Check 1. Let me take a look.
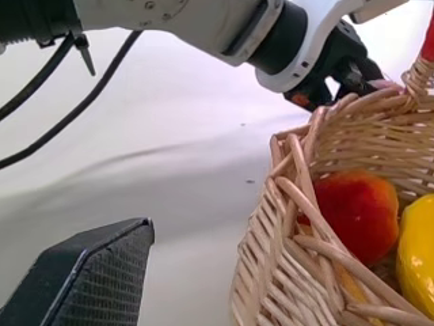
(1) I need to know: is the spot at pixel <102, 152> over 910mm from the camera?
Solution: no
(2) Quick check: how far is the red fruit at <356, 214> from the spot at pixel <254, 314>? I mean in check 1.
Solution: roughly 83mm
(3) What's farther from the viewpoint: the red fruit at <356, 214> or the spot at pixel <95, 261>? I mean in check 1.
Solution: the red fruit at <356, 214>
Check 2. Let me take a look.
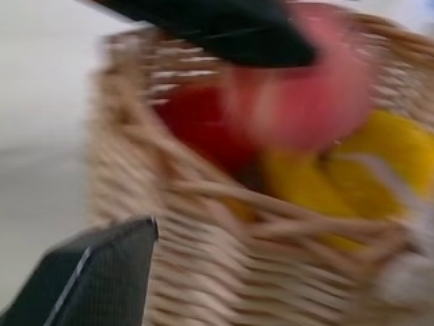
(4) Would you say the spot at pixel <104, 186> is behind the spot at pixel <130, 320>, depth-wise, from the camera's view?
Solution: yes
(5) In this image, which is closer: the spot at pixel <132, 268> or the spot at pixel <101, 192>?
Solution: the spot at pixel <132, 268>
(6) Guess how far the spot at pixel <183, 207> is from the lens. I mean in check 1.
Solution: roughly 343mm
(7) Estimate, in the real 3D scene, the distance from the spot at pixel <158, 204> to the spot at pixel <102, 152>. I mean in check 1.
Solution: roughly 70mm
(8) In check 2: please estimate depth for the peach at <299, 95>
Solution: roughly 192mm
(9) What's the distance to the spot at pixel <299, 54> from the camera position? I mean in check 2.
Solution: roughly 175mm
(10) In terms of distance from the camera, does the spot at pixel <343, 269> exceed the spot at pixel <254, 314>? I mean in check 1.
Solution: no
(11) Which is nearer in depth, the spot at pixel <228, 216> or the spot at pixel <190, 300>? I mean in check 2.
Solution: the spot at pixel <228, 216>
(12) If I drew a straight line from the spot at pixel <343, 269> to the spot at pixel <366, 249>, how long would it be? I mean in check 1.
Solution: roughly 111mm
